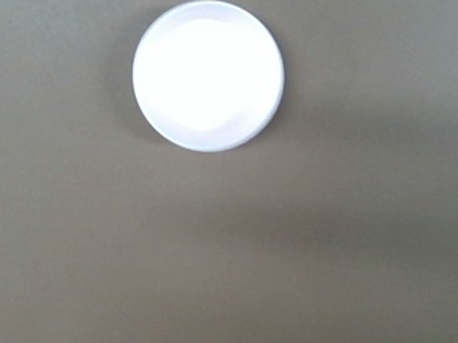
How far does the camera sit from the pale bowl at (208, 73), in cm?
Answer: I'd estimate 49.7 cm.
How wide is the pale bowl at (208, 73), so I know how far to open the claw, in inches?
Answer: Around 4.9 in, I'd say.
